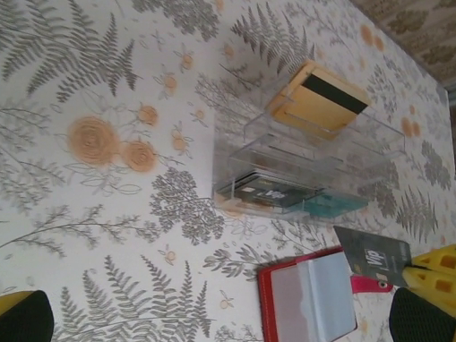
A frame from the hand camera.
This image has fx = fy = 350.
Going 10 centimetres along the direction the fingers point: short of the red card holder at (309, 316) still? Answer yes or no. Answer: yes
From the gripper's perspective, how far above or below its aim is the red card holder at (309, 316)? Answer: down 23.2 centimetres
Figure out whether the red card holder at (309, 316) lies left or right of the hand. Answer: right
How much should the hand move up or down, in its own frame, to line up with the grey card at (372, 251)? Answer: down 9.9 centimetres
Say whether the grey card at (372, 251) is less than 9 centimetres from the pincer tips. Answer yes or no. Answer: no
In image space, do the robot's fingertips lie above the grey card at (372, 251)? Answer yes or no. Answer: no
